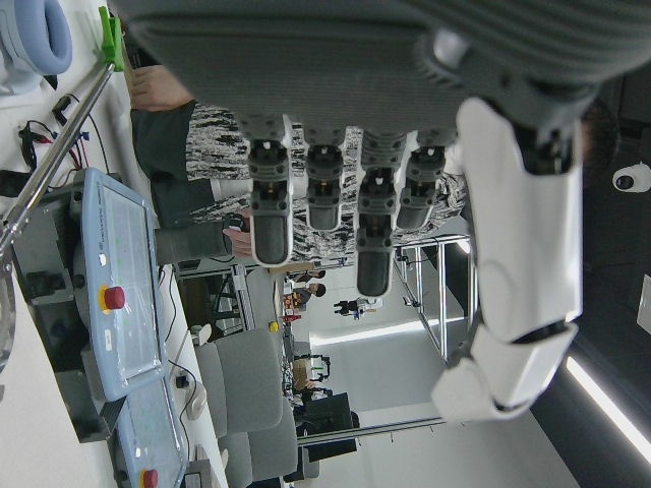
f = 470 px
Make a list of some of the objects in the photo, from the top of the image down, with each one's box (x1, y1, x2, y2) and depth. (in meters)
1. light blue headphones: [0, 0, 72, 96], 0.492 m
2. green plastic clip: [99, 6, 125, 72], 0.920 m
3. metal rod: [0, 64, 115, 257], 0.542 m
4. gray office chair: [195, 329, 283, 438], 2.104 m
5. white computer mouse: [185, 381, 208, 421], 1.189 m

